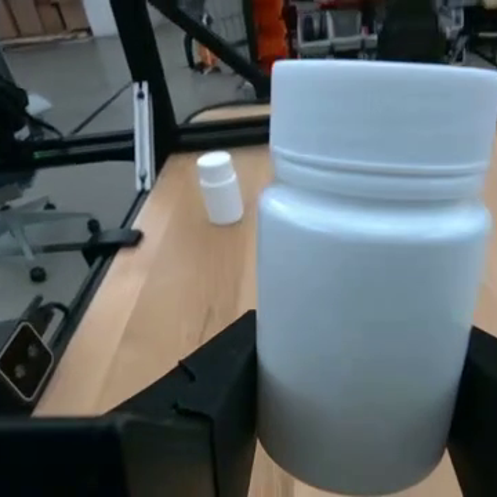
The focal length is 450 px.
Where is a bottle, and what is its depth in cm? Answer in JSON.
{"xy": [374, 218], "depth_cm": 6.6}
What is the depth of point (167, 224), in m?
0.500
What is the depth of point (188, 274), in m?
0.419
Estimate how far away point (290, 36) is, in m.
2.253
